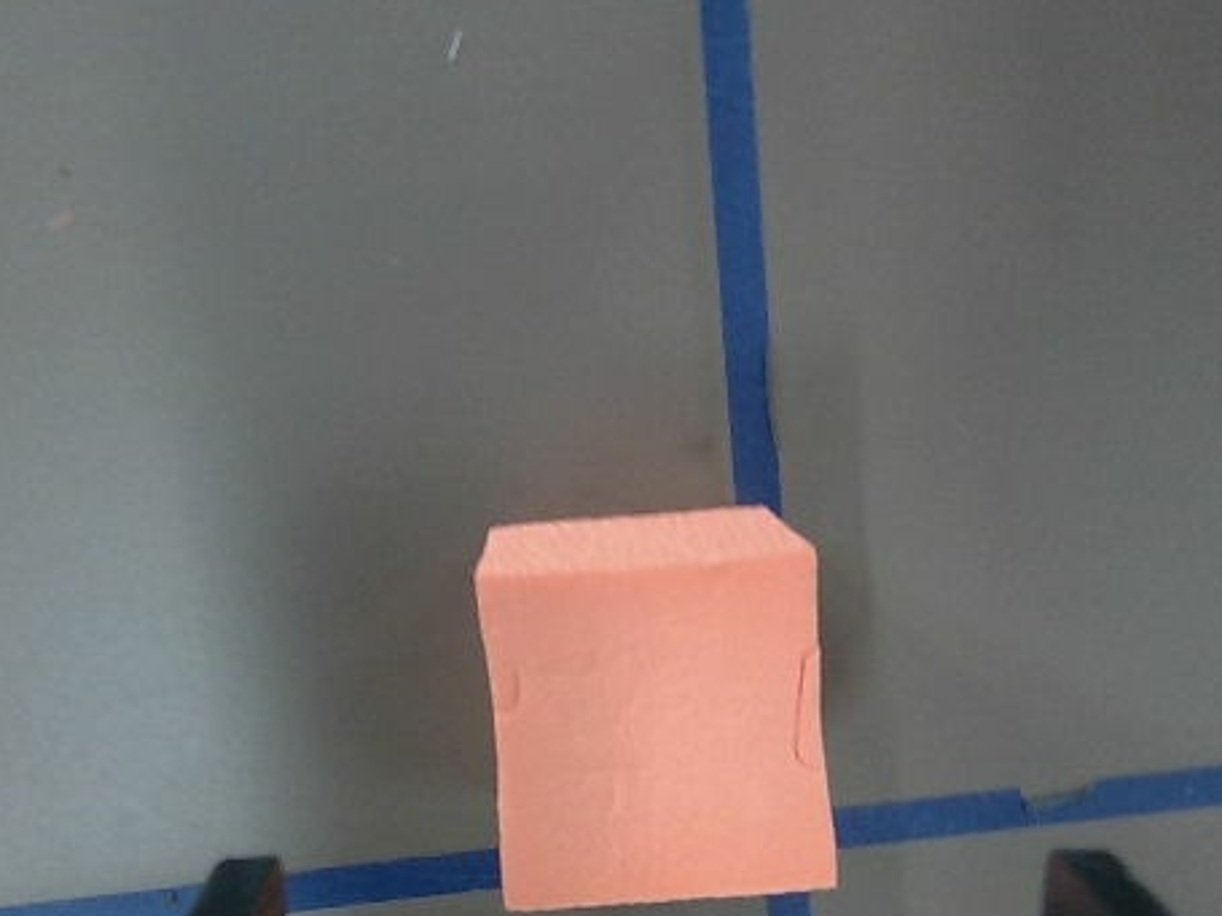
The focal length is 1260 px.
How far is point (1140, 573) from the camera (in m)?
0.281
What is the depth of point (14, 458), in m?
0.272
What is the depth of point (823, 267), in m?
0.268
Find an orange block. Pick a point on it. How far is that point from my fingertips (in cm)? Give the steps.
Where the fingertips would meet: at (659, 891), depth ≈ 15.9 cm
Orange block: at (645, 637), depth ≈ 22.5 cm
Ahead = object depth - fingertip depth = 22.5 - 15.9 = 6.6 cm
Right of the fingertips ≈ 0.2 cm
Down from the fingertips ≈ -2.9 cm
Distance = √(ahead² + right² + down²) = √(6.6² + 0.2² + (-2.9)²) = 7.2 cm
